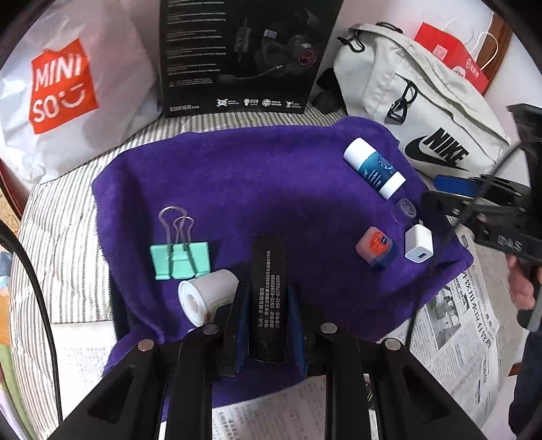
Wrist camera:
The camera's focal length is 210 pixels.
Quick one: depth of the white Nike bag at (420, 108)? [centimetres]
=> 21.4 centimetres
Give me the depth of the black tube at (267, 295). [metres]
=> 0.116 metres
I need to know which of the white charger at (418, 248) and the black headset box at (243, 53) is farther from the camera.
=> the black headset box
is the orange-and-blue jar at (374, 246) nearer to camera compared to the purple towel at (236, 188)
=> yes
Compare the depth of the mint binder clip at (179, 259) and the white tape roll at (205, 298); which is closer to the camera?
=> the white tape roll
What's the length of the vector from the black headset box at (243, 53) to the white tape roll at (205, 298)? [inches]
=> 10.4 inches
